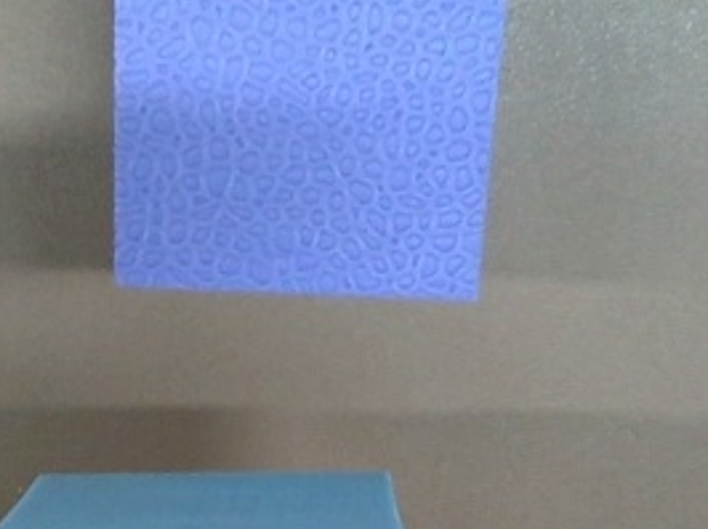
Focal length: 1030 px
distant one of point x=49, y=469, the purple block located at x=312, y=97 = Point x=49, y=469
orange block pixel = No orange block visible
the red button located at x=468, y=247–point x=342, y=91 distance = Not visible
